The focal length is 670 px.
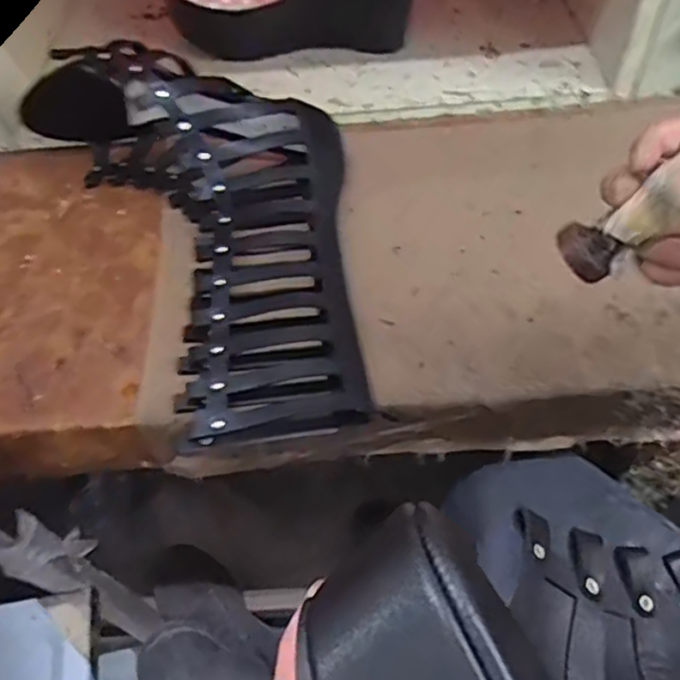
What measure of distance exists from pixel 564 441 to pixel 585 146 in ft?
0.919

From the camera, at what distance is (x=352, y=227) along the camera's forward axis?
0.534 m

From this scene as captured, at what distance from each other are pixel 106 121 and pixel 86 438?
0.287m

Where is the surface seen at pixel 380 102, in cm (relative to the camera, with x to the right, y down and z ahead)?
(3.8, -22.4, 63.2)

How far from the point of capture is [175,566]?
87.3 centimetres

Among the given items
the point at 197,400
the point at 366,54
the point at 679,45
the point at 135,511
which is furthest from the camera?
the point at 135,511

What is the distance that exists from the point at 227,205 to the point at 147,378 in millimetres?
144

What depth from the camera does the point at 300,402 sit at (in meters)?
0.441

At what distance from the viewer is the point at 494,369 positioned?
1.536 ft

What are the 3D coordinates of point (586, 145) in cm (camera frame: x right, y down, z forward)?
(22.5, -17.7, 61.0)

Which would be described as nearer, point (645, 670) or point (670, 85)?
point (645, 670)

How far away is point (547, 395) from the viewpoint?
0.457 metres

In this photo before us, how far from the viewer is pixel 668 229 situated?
32.8 centimetres

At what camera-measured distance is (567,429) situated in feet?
1.616

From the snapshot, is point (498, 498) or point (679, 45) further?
point (679, 45)

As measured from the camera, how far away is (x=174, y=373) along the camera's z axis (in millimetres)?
477

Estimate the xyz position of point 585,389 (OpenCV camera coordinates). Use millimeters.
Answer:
(167, 34, 455)

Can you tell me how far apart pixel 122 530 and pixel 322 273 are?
771 millimetres

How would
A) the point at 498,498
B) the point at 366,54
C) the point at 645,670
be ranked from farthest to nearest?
1. the point at 366,54
2. the point at 498,498
3. the point at 645,670

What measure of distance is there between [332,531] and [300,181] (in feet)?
2.519

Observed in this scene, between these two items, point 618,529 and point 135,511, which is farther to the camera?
point 135,511

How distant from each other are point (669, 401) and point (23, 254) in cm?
50.6

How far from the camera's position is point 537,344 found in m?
0.475
